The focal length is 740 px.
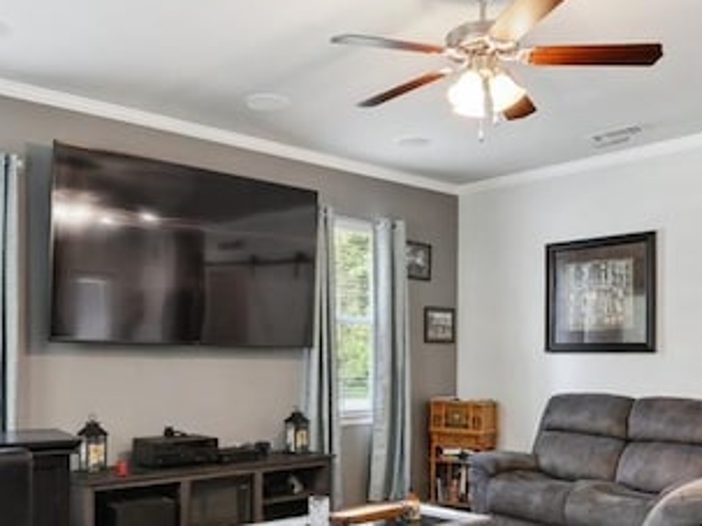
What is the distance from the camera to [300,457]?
4793 mm

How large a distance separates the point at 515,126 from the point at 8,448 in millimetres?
3805

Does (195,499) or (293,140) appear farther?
(293,140)

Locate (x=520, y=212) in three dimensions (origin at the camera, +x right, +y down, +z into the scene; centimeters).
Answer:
(136, -39, 638)

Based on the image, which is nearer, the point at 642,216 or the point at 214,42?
the point at 214,42

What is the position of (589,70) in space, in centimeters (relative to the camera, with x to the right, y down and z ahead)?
(122, -98, 419)

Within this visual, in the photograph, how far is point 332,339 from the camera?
5.47m

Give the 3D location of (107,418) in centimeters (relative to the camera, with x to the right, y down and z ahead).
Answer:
(-149, 95, 433)

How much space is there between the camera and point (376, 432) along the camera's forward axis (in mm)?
5632

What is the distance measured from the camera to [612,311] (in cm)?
567

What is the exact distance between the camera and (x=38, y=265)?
4.16m

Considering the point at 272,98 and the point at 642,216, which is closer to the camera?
the point at 272,98

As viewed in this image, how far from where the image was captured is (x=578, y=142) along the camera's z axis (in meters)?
5.51

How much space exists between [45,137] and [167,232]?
89cm

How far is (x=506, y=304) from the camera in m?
6.35

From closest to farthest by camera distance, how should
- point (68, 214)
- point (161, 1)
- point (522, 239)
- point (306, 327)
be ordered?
1. point (161, 1)
2. point (68, 214)
3. point (306, 327)
4. point (522, 239)

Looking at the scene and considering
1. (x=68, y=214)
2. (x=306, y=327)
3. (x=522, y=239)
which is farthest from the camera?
(x=522, y=239)

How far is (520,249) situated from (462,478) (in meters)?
1.93

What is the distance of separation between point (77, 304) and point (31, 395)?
0.58 m

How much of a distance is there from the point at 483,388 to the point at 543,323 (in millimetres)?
767

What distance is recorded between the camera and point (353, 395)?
579 centimetres

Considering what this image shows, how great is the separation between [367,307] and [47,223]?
261 cm

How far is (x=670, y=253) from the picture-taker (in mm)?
5476
